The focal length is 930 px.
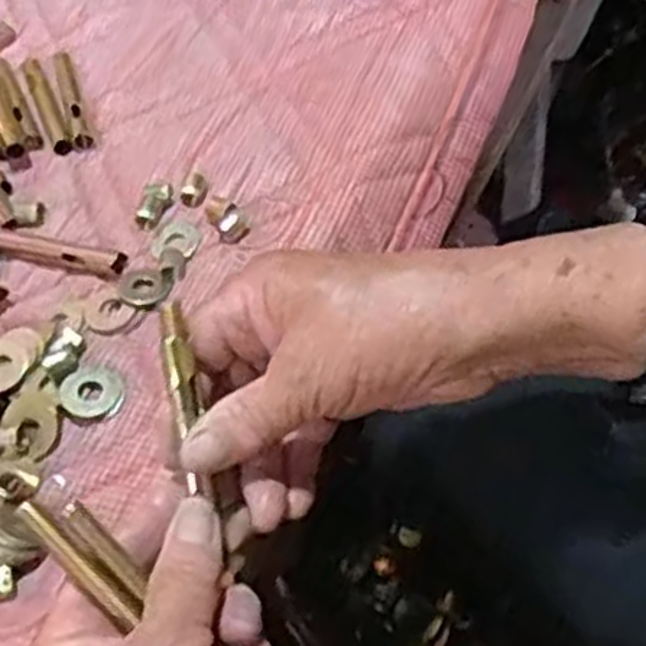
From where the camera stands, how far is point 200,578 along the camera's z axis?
1.038ft

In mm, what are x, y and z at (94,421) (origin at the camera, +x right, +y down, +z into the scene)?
(-97, 42, 412)

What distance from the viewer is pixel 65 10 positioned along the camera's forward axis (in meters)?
0.61

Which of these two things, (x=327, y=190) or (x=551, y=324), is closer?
(x=551, y=324)

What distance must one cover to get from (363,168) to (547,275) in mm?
188

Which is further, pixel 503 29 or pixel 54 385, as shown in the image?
pixel 503 29

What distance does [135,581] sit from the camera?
32.9cm

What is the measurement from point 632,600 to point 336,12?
36.8cm

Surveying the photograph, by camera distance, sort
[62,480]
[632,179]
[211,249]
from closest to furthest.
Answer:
[62,480] < [211,249] < [632,179]

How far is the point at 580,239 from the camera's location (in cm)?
31.3

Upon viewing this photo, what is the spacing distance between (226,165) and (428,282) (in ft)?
0.68

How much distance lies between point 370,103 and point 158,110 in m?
0.12

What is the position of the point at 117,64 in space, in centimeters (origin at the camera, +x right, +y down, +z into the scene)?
(-12.1, -15.4, 55.7)

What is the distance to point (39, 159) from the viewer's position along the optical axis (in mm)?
522

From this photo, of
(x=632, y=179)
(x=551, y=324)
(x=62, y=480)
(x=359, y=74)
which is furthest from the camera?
(x=632, y=179)

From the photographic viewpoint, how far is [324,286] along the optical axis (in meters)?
0.32

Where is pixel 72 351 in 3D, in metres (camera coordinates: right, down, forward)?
(-0.110, 0.012, 0.426)

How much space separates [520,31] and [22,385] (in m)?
0.34

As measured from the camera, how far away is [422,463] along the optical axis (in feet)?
1.33

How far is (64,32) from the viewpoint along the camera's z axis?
589mm

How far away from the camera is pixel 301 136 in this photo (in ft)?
1.62

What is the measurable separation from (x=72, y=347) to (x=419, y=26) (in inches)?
10.48
